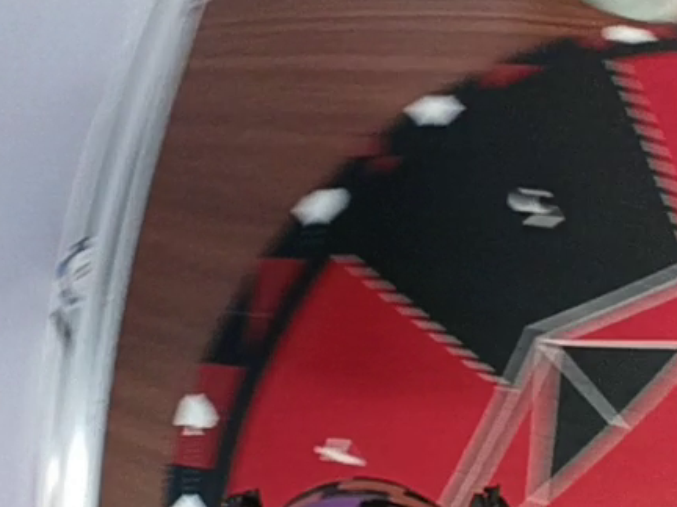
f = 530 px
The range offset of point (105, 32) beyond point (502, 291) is 86 millimeters.
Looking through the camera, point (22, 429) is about 248 millimeters away.
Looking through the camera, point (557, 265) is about 179 millimeters away.
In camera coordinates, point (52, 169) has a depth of 252 millimeters.
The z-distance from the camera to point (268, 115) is 213 millimeters.
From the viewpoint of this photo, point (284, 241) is 200 millimeters away.
